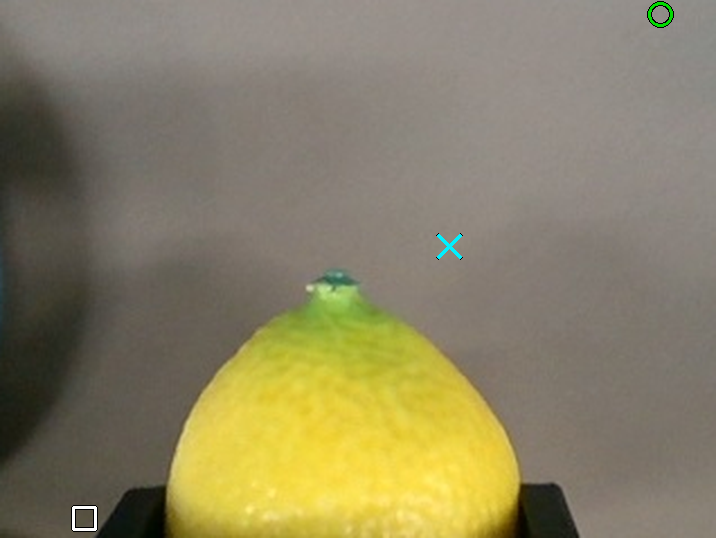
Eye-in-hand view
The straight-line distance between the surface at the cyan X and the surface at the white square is 0.136 m.
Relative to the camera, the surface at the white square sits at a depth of 0.265 m.
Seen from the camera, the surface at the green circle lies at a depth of 0.201 m.
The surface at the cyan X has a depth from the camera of 0.224 m.
